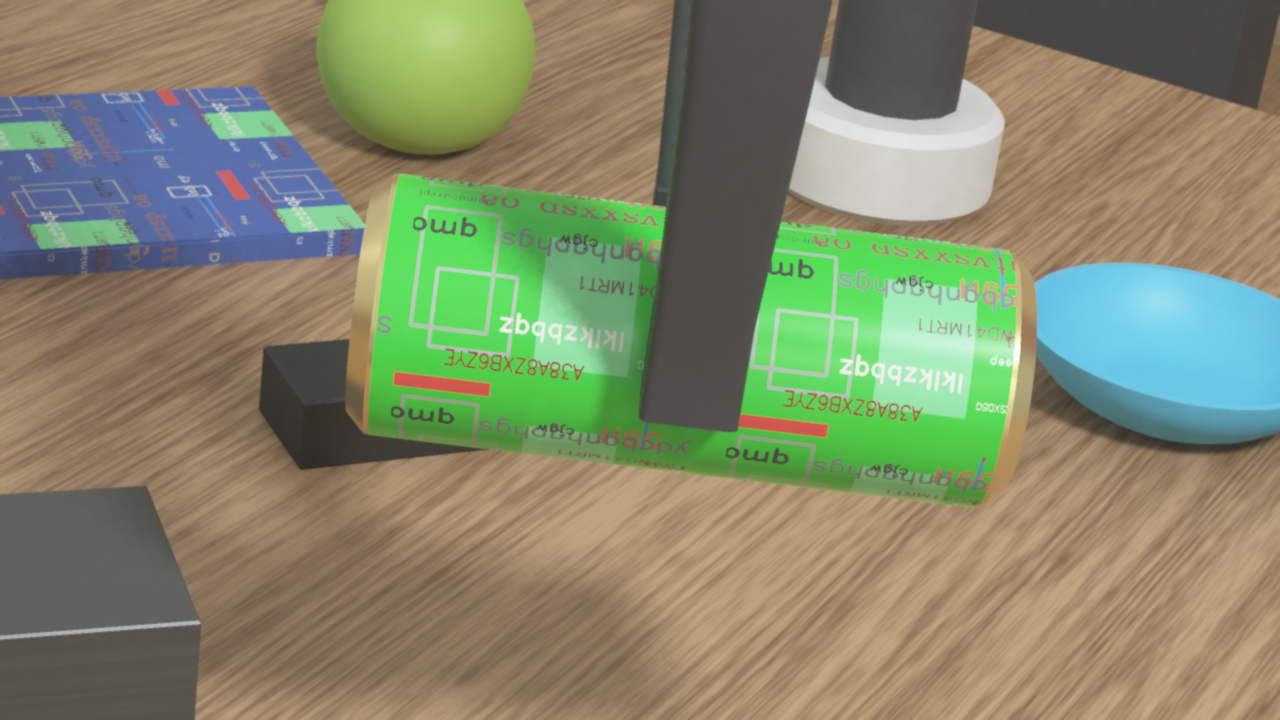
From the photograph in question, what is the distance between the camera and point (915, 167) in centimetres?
101.8

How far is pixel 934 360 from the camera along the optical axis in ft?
1.860

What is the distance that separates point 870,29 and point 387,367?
1.591 feet

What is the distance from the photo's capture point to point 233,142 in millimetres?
1000

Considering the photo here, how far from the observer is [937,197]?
1.027 metres

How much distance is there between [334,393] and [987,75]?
45.0cm

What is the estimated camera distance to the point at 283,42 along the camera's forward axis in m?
1.117

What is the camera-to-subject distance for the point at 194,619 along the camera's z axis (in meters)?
0.632

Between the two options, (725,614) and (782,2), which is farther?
(725,614)

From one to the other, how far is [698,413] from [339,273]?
1.311 ft

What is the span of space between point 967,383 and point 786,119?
8.4 centimetres

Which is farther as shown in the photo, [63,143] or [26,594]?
[63,143]

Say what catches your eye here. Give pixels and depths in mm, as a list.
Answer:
- can (570, 331): 564 mm

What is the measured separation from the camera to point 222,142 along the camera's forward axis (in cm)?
99.9

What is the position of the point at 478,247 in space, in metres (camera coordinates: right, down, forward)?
(-0.031, -0.022, 0.567)

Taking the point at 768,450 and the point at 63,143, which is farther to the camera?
the point at 63,143

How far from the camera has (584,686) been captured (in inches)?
29.09

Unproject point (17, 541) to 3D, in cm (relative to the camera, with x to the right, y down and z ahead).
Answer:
(-13.9, 4.1, 65.1)
